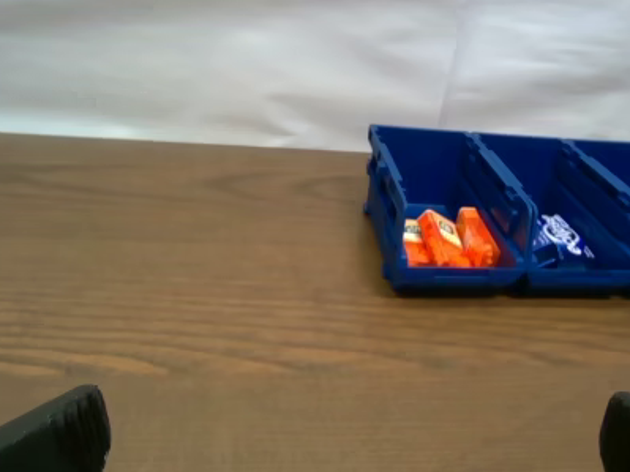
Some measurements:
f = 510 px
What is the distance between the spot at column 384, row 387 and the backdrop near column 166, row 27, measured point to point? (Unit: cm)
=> I'd say 44.2 cm.
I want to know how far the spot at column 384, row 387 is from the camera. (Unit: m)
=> Around 0.313 m.
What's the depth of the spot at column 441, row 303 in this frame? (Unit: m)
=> Estimated at 0.386 m.
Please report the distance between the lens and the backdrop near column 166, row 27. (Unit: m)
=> Close to 0.551 m.
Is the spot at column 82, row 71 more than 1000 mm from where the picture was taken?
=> no
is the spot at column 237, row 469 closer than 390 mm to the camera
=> yes
